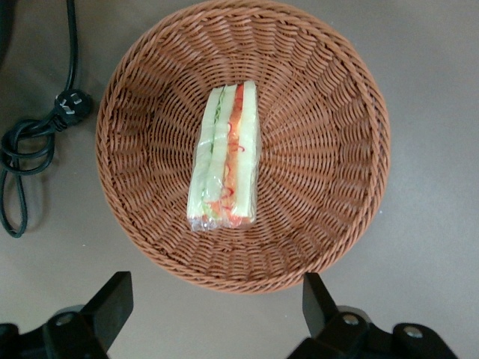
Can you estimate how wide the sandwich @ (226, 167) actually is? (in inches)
I'd estimate 2.2 inches.
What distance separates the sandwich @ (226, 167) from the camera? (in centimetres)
I'd say 23.6 centimetres.
